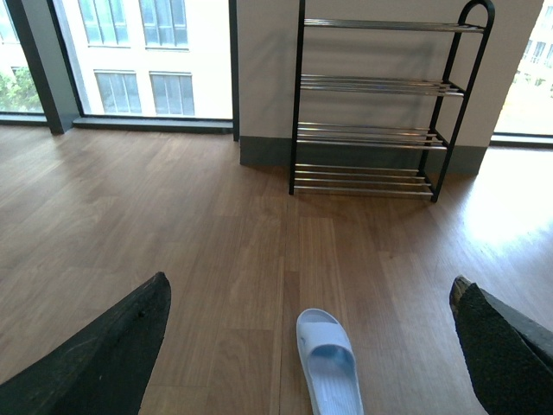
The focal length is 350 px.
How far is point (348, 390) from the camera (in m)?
0.561
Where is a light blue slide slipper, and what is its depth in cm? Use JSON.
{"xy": [327, 358], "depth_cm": 60.1}
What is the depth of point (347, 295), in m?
0.775
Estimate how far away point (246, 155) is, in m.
1.380
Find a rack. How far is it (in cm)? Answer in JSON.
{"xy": [327, 179], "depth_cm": 126.8}
